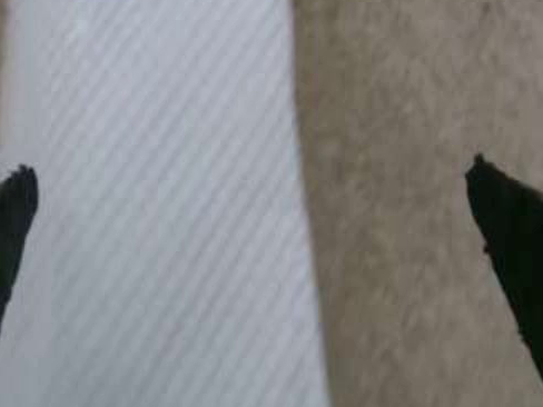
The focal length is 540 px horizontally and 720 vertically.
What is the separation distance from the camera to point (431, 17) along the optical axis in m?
0.200

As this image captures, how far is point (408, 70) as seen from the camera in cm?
19.6

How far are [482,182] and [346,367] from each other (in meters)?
0.070

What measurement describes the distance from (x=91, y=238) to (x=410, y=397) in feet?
0.344

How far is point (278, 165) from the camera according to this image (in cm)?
17.3

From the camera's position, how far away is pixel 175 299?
156mm

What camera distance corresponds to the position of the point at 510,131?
0.201 metres

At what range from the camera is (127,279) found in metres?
0.153

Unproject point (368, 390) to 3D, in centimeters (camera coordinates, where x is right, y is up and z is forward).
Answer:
(3.0, -4.4, 17.3)

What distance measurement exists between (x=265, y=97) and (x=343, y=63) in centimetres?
3.2

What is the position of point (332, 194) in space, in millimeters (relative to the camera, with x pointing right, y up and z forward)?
(19, 2, 181)

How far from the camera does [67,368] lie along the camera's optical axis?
0.144 metres

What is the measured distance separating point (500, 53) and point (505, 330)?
0.074 meters

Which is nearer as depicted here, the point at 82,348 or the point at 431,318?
the point at 82,348

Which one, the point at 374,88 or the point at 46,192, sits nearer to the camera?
the point at 46,192

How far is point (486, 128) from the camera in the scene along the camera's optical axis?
20.0 centimetres

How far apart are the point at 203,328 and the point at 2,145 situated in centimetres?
7.2

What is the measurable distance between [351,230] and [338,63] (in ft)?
0.143

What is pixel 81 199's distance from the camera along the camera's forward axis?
15.4cm

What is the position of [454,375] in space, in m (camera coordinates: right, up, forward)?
(0.058, -0.041, 0.181)

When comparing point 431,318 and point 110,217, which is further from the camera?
point 431,318
